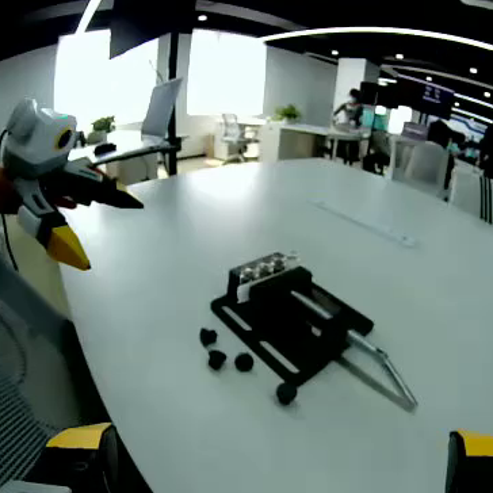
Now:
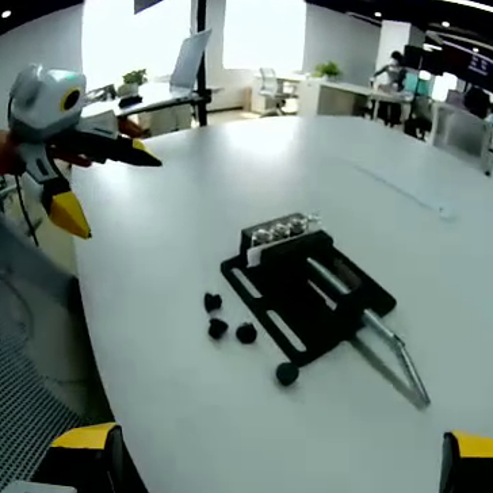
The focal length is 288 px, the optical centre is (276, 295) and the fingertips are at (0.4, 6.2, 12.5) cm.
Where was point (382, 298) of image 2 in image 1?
[361, 321]
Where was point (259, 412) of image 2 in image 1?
[261, 432]
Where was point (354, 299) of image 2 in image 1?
[336, 324]
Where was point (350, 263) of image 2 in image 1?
[328, 294]
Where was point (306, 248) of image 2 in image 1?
[289, 282]
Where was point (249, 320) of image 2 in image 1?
[244, 350]
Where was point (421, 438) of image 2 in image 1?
[413, 438]
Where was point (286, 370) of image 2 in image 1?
[285, 391]
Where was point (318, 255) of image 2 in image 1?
[300, 288]
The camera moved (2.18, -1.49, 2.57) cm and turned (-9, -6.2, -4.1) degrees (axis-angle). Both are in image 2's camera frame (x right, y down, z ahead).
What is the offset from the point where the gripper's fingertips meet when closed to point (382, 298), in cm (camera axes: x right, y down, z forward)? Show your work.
Match in image 1: (361, 321)
Lens distortion: too large to triangulate
Depth by eye ≈ 29.4 cm
Right of the camera ≈ 11.4 cm
Down from the camera ≈ 0.3 cm
From the fingertips = (right, down, depth) - fingertips = (11.4, 0.3, 29.4) - (0.4, 6.2, 12.5) = (11.0, -5.9, 16.9) cm
Is that point where the fingertips would close? no
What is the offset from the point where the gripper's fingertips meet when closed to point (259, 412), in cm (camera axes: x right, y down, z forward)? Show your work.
Match in image 1: (261, 432)
Lens distortion: too large to triangulate
Depth by eye ≈ 21.2 cm
Right of the camera ≈ -1.3 cm
Down from the camera ≈ 9.1 cm
From the fingertips = (right, down, depth) - fingertips = (-1.3, 9.1, 21.2) - (0.4, 6.2, 12.5) = (-1.7, 2.9, 8.7) cm
Is that point where the fingertips would close? no
